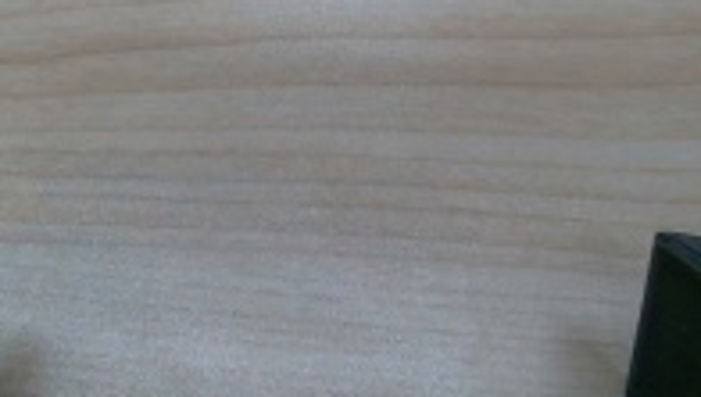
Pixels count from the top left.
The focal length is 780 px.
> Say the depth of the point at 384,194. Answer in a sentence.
The point at 384,194 sits about 11.7 cm away.
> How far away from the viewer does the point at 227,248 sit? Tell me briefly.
Estimated at 11.0 cm.
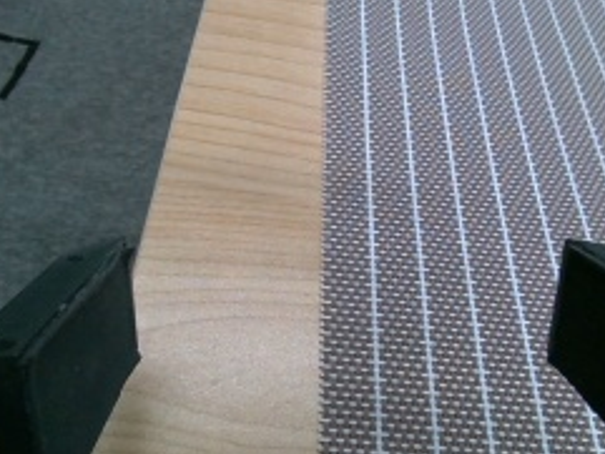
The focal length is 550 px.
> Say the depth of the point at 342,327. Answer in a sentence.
The point at 342,327 sits about 12.8 cm away.
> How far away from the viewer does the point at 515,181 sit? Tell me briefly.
Estimated at 16.2 cm.
